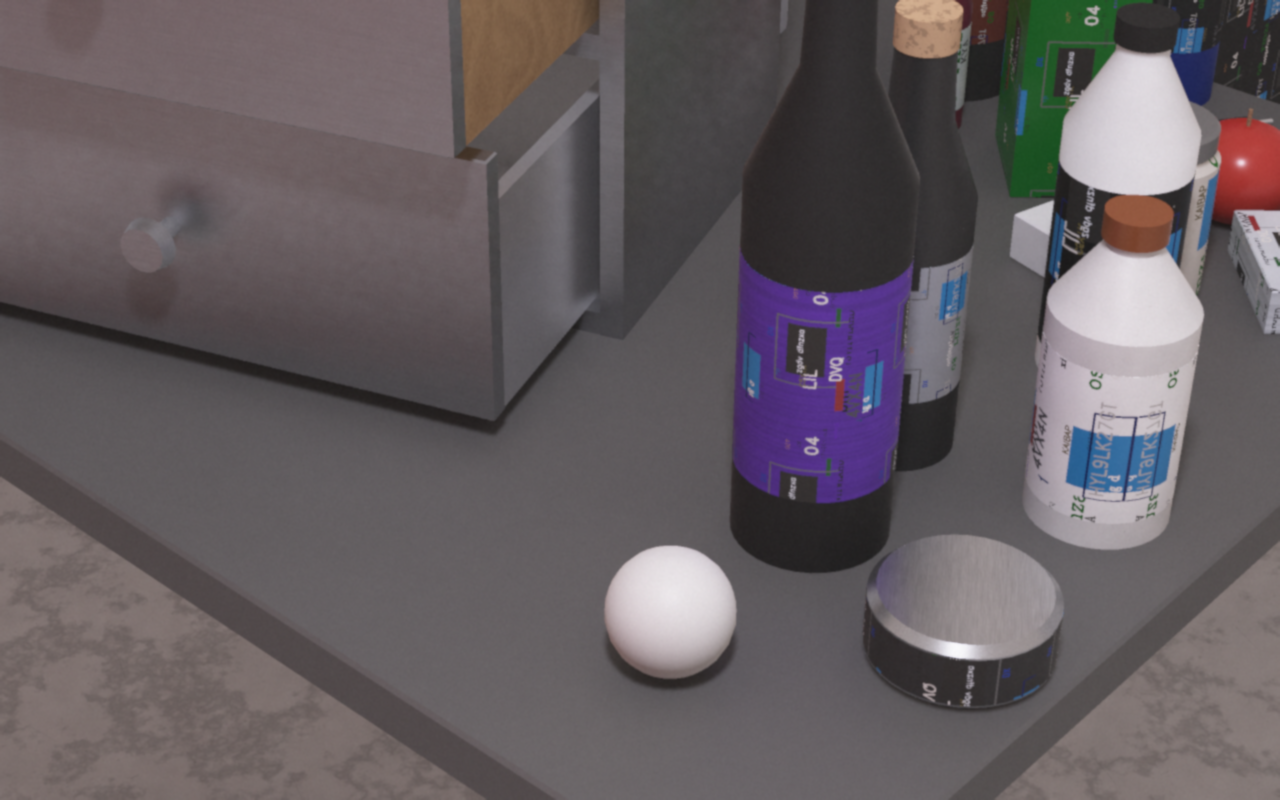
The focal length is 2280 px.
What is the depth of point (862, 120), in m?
0.939
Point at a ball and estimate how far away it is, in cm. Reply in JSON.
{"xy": [670, 612], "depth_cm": 94.9}
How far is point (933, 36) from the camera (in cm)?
100.4
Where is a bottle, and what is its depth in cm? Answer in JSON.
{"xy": [1113, 385], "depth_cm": 101.5}
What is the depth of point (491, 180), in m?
1.053
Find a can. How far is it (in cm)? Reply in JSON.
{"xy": [962, 621], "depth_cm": 96.3}
